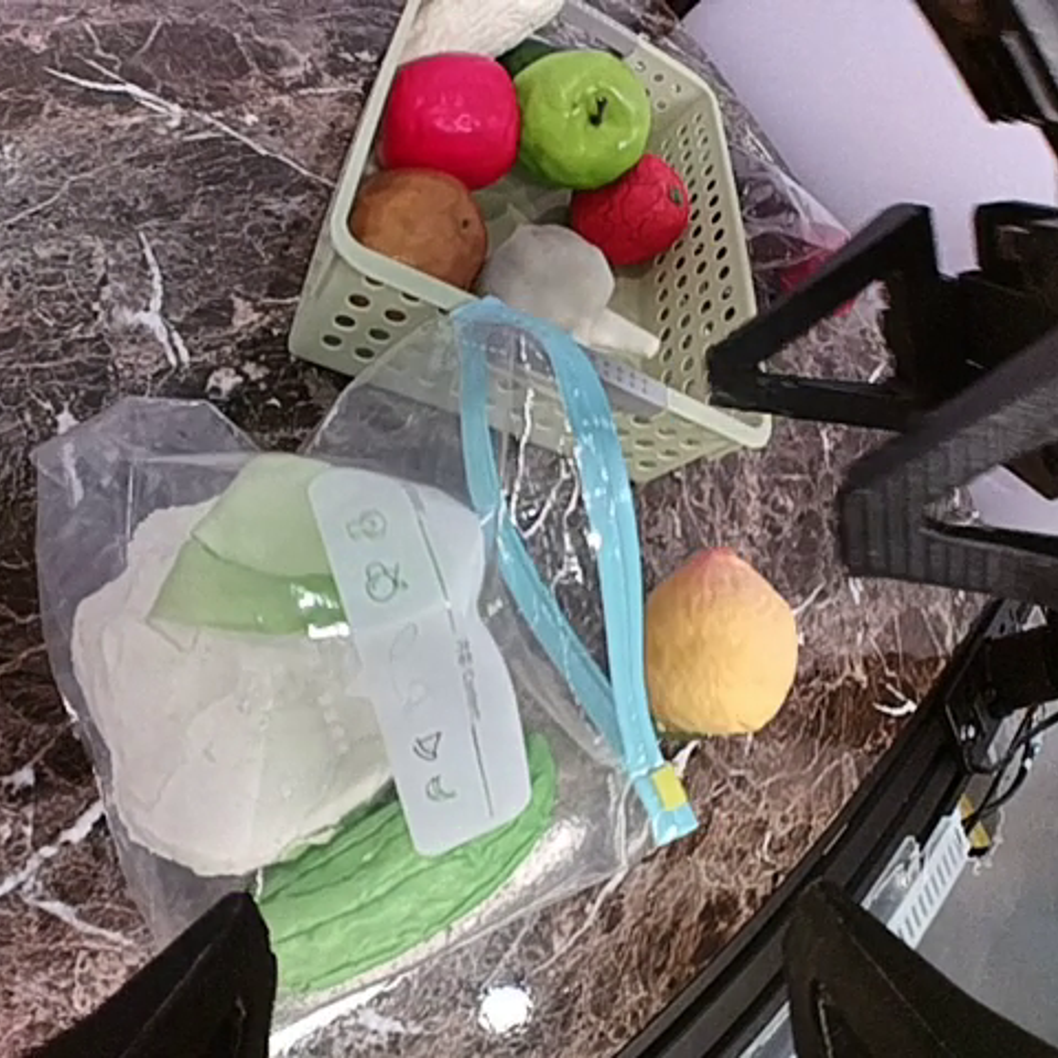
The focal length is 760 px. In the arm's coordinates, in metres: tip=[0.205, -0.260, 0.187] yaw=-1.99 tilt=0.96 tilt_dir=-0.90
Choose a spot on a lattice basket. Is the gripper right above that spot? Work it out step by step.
Lattice basket: pixel (693, 296)
Spot straight below the gripper: (295, 876)
Error right in the picture ≈ 0.194 m
Error up in the picture ≈ 0.281 m
Picture right, in the arm's axes = (cos(yaw), sin(yaw)) = (cos(-1.99), sin(-1.99)) = (-0.407, -0.913)
Picture up, in the arm's axes = (-sin(yaw), cos(yaw)) = (0.913, -0.407)
Move = error right · picture right + error up · picture up = 0.194 · (-0.407, -0.913) + 0.281 · (0.913, -0.407) = (0.178, -0.291) m
Goal = tip + move = (0.205, -0.260) + (0.178, -0.291) = (0.383, -0.551) m
Length of the move = √(0.178² + (-0.291)²) = 0.341 m
Lined up (within 0.02 m)? 0.341 ≥ 0.02, so no
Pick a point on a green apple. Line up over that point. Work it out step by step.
Green apple: pixel (585, 104)
Spot straight below the gripper: (295, 876)
Error right in the picture ≈ 0.096 m
Error up in the picture ≈ 0.335 m
Picture right, in the arm's axes = (cos(yaw), sin(yaw)) = (cos(-1.99), sin(-1.99)) = (-0.407, -0.913)
Picture up, in the arm's axes = (-sin(yaw), cos(yaw)) = (0.913, -0.407)
Move = error right · picture right + error up · picture up = 0.096 · (-0.407, -0.913) + 0.335 · (0.913, -0.407) = (0.267, -0.224) m
Goal = tip + move = (0.205, -0.260) + (0.267, -0.224) = (0.472, -0.484) m
Length of the move = √(0.267² + (-0.224)²) = 0.349 m
Lined up before moving (within 0.02 m)? 0.349 ≥ 0.02, so no
